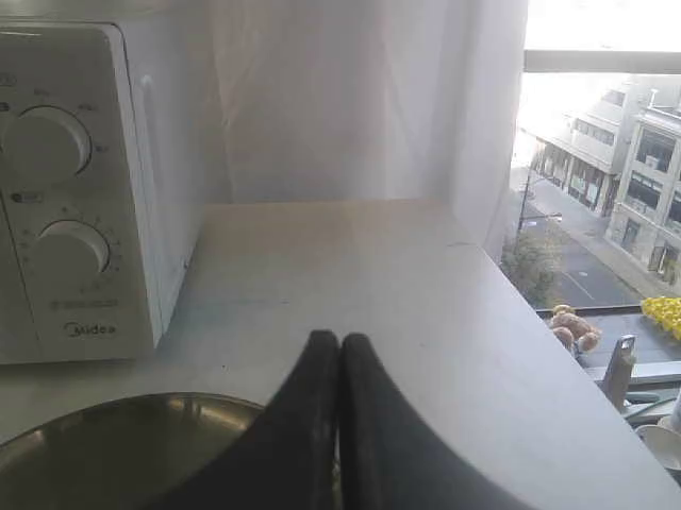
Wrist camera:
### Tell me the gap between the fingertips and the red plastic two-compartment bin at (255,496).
There isn't a red plastic two-compartment bin in this view.

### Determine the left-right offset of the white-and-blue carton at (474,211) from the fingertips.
This image doesn't seem to have a white-and-blue carton in it.

### Give the pixel coordinates of any knobs.
(44,145)

